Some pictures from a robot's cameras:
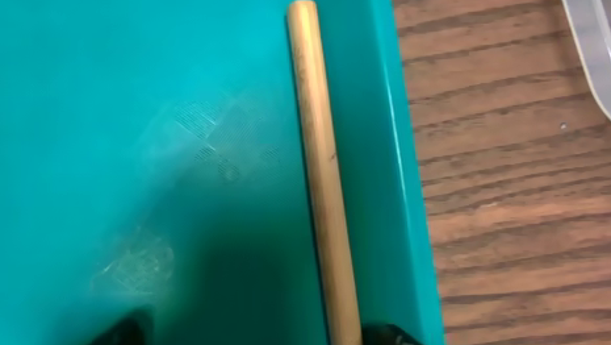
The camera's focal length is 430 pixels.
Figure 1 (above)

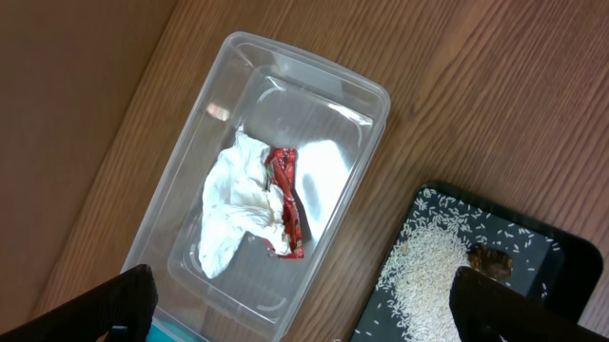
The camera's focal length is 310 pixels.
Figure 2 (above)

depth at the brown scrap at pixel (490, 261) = 33.7 cm.
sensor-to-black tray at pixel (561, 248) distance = 33.1 cm.
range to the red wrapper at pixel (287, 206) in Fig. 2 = 37.0 cm.
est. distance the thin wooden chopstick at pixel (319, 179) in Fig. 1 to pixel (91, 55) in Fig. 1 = 6.4 cm.
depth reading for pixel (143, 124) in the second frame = 45.9 cm.
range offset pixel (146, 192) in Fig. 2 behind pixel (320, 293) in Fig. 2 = 6.2 cm.
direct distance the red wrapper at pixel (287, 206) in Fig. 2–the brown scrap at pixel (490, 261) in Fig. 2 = 23.4 cm.
